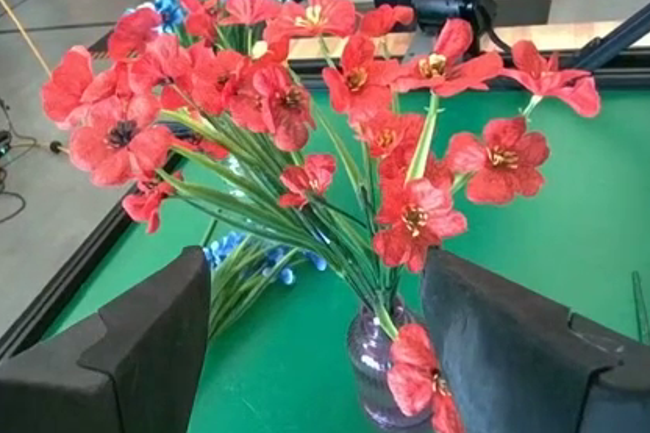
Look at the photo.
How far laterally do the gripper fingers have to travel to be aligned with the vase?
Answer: 0.055m to the right
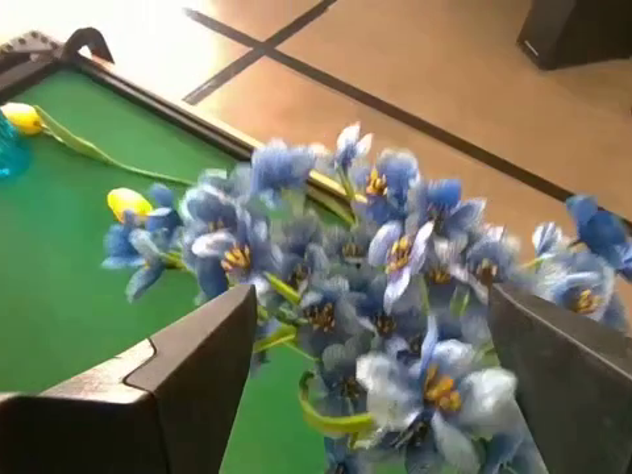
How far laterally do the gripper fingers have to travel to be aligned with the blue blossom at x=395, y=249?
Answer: 0.007m to the right
